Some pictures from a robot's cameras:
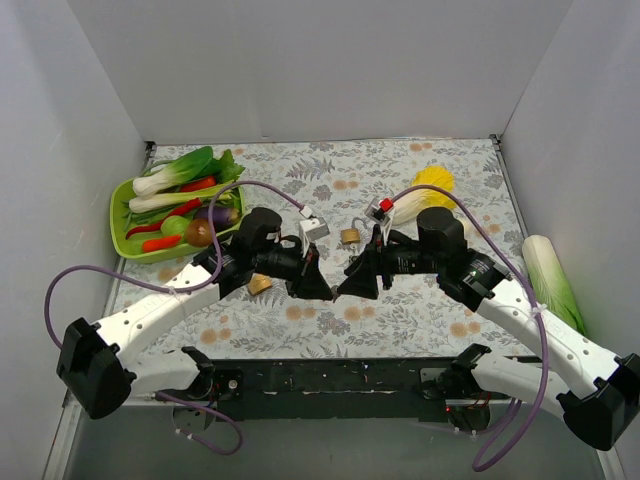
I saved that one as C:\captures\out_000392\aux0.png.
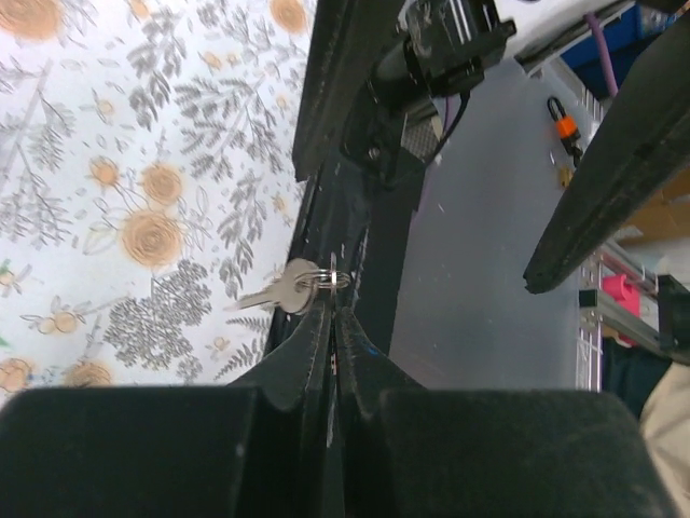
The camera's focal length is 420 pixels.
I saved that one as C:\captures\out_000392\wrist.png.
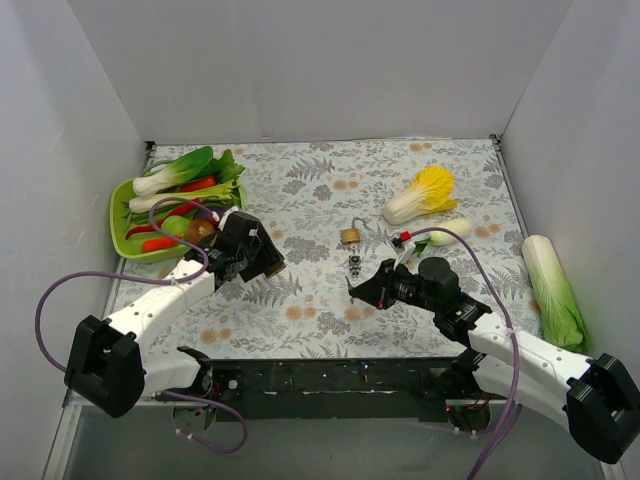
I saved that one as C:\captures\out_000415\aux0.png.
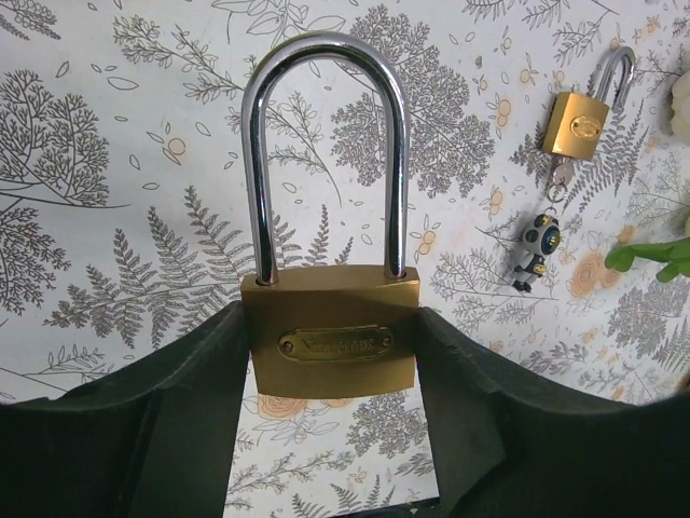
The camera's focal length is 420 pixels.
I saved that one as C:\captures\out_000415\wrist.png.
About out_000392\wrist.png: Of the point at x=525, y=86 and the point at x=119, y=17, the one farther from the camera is the point at x=525, y=86.
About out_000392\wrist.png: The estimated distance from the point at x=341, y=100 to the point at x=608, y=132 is 66 mm.
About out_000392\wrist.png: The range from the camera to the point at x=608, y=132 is 101 mm.
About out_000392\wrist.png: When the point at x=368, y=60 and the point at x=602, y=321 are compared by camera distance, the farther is the point at x=602, y=321.
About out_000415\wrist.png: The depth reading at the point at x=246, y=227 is 218 mm.
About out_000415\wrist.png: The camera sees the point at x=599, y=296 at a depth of 403 mm.
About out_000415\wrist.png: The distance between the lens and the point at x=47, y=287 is 185 mm.
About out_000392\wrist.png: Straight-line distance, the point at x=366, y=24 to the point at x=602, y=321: 759 mm.
